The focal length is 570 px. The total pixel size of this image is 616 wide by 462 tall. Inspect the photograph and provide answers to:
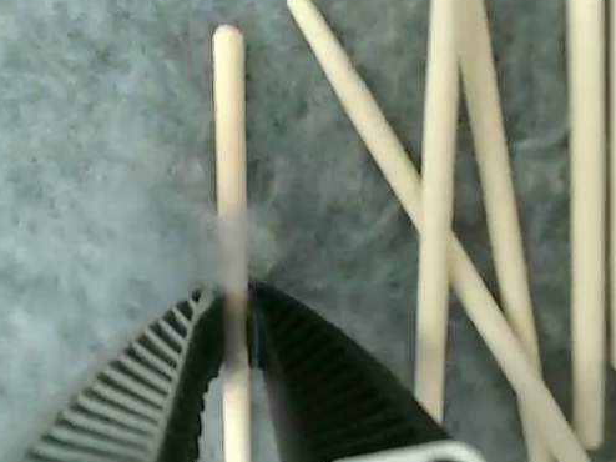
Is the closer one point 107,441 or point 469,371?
point 107,441

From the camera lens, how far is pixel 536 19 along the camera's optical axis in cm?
12.2

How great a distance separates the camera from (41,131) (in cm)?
12.3

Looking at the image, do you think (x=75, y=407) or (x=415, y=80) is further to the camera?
(x=415, y=80)

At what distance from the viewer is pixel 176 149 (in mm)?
126

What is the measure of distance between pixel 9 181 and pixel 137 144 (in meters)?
0.031

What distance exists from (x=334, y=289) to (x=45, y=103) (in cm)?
7.8

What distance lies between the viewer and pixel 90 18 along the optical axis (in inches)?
4.60

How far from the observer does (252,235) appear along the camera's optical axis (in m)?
0.133

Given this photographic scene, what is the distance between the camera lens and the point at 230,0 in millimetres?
118

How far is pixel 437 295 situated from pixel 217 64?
2.75 inches

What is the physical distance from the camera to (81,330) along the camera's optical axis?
0.138 metres

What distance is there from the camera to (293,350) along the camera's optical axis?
4.22 inches

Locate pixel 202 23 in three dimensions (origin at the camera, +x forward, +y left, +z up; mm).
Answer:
(118, 22, 44)

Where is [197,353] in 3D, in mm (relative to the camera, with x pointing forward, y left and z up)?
(106, 21, -23)

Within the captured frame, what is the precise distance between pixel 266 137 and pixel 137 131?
0.029m

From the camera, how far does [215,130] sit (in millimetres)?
125

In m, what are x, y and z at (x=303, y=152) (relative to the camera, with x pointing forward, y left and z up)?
(0.128, 0.001, 0.018)

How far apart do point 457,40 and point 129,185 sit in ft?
0.255

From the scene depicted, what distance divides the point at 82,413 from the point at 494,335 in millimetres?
87
